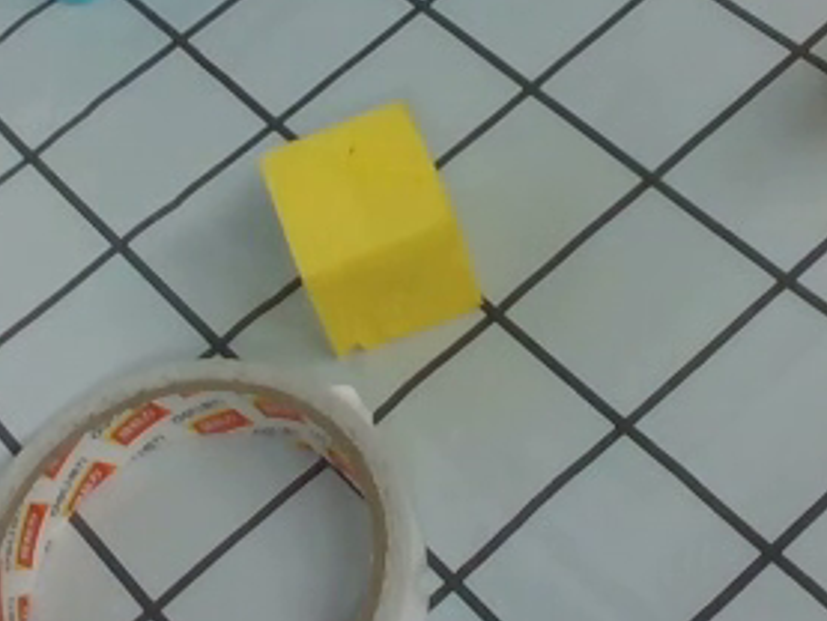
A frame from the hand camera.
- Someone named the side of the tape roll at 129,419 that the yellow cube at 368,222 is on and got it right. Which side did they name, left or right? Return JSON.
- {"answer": "right"}
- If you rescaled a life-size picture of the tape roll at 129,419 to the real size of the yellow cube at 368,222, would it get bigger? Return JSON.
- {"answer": "no"}
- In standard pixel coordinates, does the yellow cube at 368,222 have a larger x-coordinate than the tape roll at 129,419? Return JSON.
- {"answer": "yes"}
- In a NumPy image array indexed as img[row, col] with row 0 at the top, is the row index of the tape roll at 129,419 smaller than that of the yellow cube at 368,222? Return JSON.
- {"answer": "no"}
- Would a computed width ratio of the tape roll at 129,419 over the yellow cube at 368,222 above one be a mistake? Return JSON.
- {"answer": "no"}
